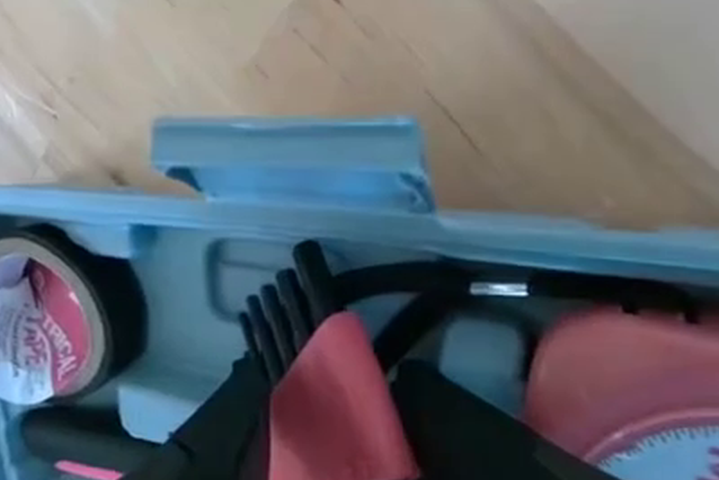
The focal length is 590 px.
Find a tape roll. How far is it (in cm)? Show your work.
Pixel: (58, 326)
Edge pixels: (52, 226), (59, 397)
Size in pixels = √((59 − 52)² + (397 − 226)²) = 171 px
Actual size ≈ 3.9 cm
Depth = focal length × actual size / size in pixels = 590 × 3.9 / 171 = 13.5 cm
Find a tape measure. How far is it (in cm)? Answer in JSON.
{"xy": [709, 408], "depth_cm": 7.6}
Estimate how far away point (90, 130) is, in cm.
14.0
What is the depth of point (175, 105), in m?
0.127
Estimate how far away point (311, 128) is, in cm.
8.1
